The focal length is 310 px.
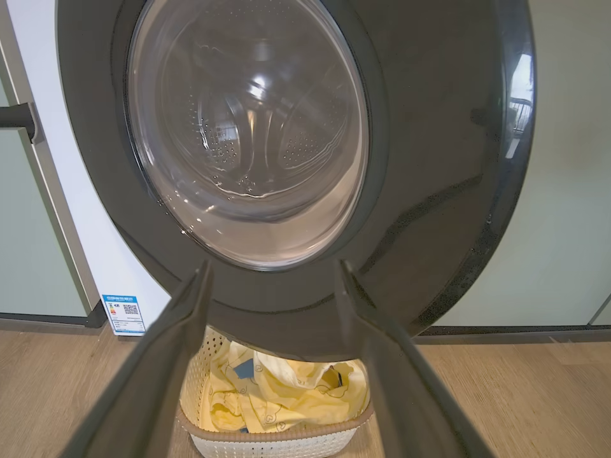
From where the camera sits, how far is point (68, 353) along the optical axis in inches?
24.24

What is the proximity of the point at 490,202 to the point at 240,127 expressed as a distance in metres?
0.335

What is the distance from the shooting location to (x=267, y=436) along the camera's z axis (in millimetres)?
383

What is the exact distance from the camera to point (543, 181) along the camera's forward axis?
48.2cm

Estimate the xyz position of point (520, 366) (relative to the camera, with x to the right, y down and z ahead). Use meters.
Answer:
(0.450, 0.290, 0.688)

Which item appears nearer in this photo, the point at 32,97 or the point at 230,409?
the point at 32,97

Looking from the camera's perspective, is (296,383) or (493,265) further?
(493,265)

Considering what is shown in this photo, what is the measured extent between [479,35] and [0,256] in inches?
28.63

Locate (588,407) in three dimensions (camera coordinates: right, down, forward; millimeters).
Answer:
(539, 340, 617)

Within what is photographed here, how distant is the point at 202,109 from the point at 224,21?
11.0cm

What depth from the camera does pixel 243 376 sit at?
0.519 m

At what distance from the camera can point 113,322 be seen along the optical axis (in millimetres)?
602

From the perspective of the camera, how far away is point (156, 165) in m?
0.396

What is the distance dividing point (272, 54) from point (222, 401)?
53.5 centimetres

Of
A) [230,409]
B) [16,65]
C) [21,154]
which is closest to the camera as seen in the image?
[16,65]

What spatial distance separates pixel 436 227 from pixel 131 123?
38.4 centimetres

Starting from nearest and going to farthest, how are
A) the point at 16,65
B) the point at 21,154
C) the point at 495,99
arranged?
the point at 495,99 < the point at 16,65 < the point at 21,154

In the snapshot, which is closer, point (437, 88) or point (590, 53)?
point (437, 88)

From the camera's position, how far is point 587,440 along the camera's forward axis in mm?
559

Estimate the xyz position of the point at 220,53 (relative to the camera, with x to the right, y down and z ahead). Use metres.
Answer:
(-0.106, -0.219, 0.372)

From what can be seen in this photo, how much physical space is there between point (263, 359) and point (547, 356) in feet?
2.133

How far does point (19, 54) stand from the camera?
332 millimetres

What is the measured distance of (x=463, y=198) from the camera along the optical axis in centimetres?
18.3
